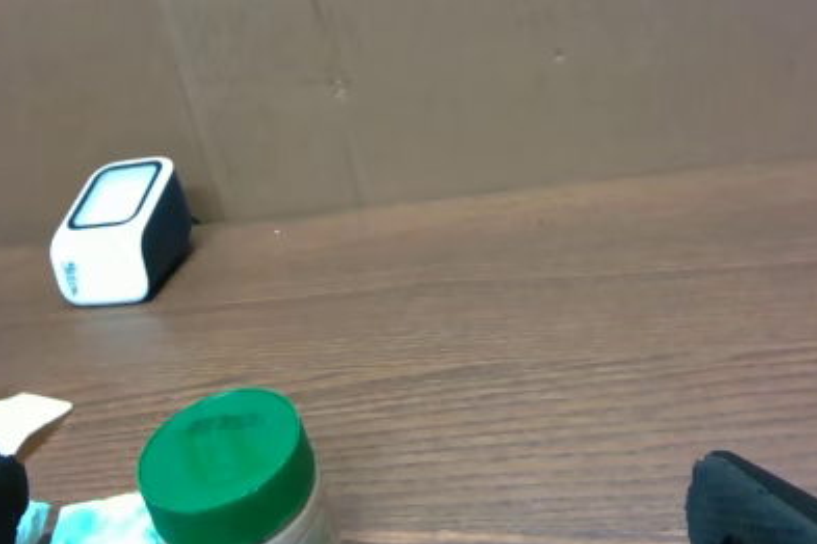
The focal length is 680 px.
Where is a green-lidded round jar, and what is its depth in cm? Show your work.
Location: (229, 468)
Edge pixels: (160, 535), (321, 487)
Size in the image = √((321 − 160)² + (535 − 487)²) = 168 px
Real size ≈ 6.2 cm
Distance from the camera = focal length × real size / size in the image = 680 × 6.2 / 168 = 25.1 cm
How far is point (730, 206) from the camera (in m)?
0.514
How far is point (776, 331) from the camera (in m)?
0.379
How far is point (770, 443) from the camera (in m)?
0.311
